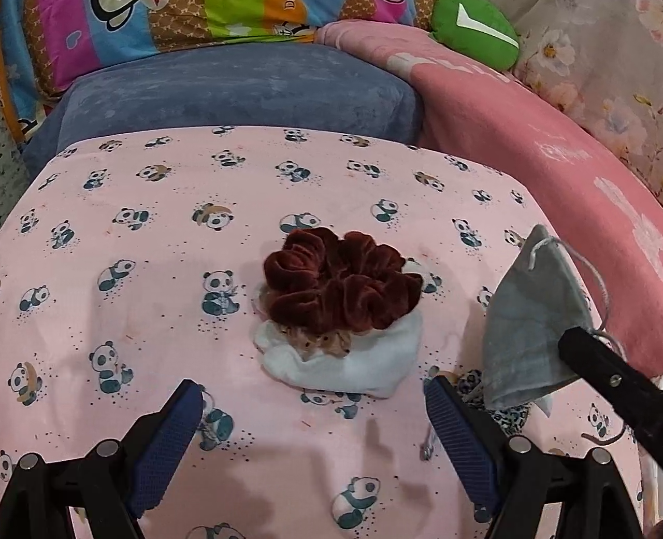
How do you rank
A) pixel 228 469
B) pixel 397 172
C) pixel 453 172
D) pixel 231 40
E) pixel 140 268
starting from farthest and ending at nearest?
pixel 231 40, pixel 453 172, pixel 397 172, pixel 140 268, pixel 228 469

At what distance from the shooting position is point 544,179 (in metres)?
0.42

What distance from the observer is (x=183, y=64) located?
515mm

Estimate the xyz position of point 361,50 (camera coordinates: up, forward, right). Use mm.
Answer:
(563, 674, 84)

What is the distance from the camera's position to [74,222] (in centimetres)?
21.9

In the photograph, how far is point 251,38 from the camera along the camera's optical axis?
2.169ft

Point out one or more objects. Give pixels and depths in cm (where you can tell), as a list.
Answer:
- green plush [473, 26]
- crumpled white tissue [359, 363]: 17.2 cm
- leopard-print scrap [510, 419]: 16.1 cm
- striped cartoon quilt [162, 1]
- pink blanket [592, 187]
- panda-print pink cloth [153, 275]: 19.8 cm

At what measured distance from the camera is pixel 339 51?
71.1 centimetres

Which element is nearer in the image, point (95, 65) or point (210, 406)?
point (210, 406)

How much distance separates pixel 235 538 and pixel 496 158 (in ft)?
2.01

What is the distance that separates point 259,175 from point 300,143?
0.08 m

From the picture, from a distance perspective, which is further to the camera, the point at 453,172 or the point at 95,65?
the point at 95,65

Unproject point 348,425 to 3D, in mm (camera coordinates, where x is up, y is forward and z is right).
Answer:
(-86, 162, 10)

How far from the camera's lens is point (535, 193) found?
0.44m

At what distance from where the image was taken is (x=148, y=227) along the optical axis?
22.6cm

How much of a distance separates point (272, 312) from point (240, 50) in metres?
0.75

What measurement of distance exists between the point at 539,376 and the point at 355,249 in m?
0.12

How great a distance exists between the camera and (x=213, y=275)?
0.678 feet
